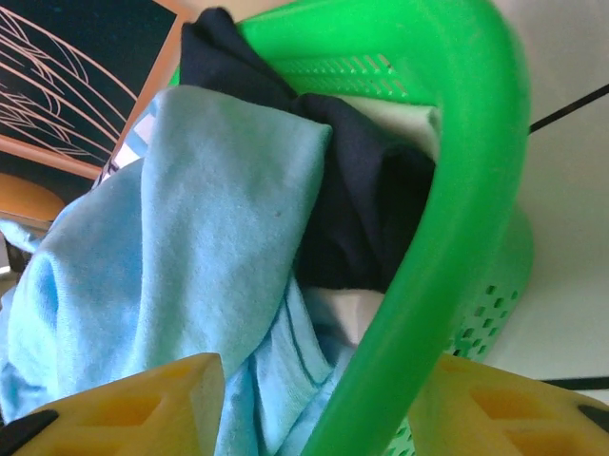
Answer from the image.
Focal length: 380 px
need to line up on the blue cloth located at (164,268), how much each way
A rough figure will do.
Answer: 5 centimeters to the left / 1 centimeter up
Figure out whether the basket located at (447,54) lies left or right of the hand.
Answer: right
wrist camera: gripper needs up or down to point at the basket?
Answer: up
The blue cloth located at (164,268) — how far ahead of the fingertips along the approach axis? A rough figure will do.
Answer: around 3 centimeters
How much distance separates the camera from the basket? A rough figure will do.
Answer: around 8 centimeters
